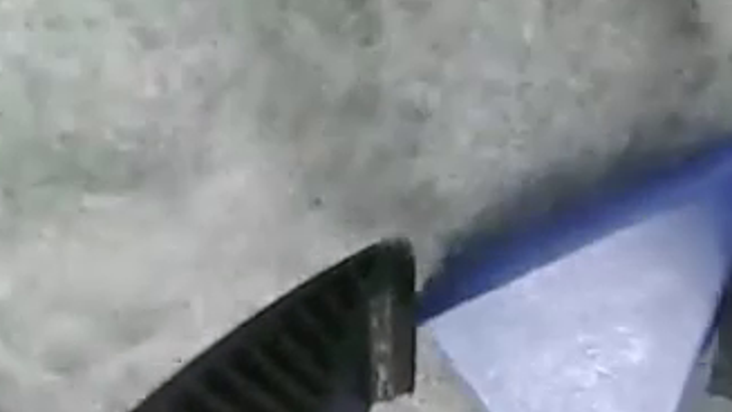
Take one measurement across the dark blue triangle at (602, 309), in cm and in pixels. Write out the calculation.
Real size ~ 3.1 cm
Edges: (452, 248), (703, 350)
Apparent size = sqrt((703 - 452)**2 + (350 - 248)**2) = 271 px
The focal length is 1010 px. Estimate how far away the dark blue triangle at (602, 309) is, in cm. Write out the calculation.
Depth = focal length * real size / apparent size = 1010 * 3.1 / 271 = 11.6 cm
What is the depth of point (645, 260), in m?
0.110
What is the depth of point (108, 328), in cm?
13.0
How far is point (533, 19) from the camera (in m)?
0.106
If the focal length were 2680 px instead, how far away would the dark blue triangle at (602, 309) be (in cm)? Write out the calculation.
Depth = focal length * real size / apparent size = 2680 * 3.1 / 271 = 30.7 cm
